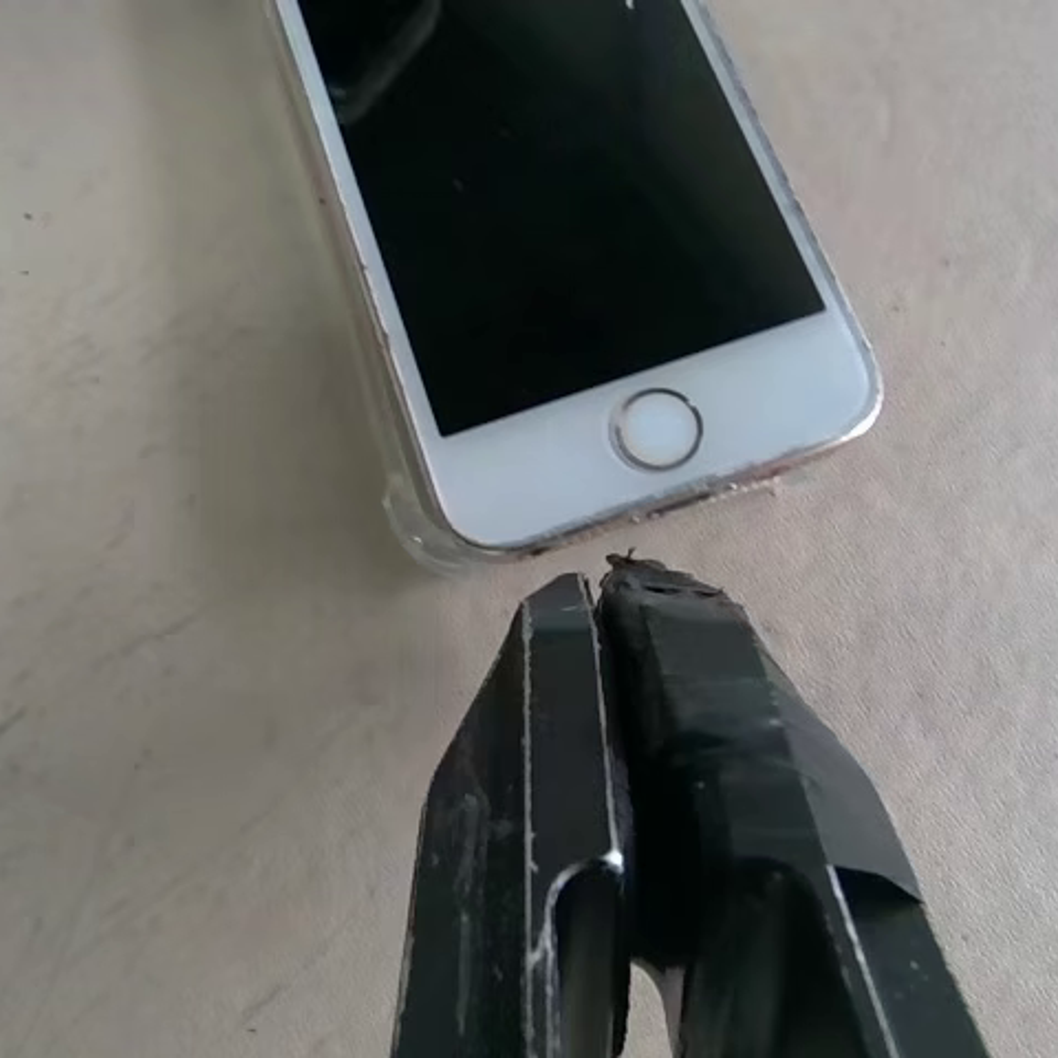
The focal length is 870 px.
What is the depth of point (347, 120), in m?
0.121
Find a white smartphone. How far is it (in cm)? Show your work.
Location: (613, 331)
Endpoints: (359, 289), (775, 156)
Size in the image = sqrt((775 - 359)^2 + (289 - 156)^2) = 437 px
True size ≈ 6.2 cm
Depth = focal length * true size / size in the image = 870 * 6.2 / 437 = 12.3 cm
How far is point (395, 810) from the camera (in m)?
0.111
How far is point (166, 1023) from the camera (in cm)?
10.5
